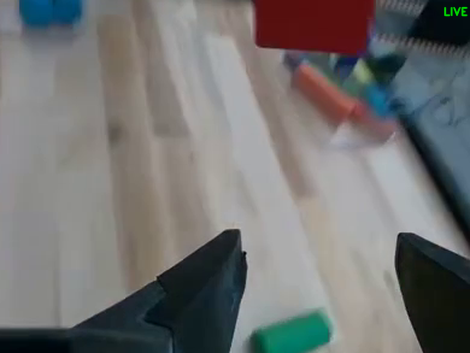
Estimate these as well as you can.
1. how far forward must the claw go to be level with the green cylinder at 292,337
14.6 cm
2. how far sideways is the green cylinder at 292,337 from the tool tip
left: 0.8 cm
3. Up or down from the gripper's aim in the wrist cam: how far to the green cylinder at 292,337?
down: 16.5 cm
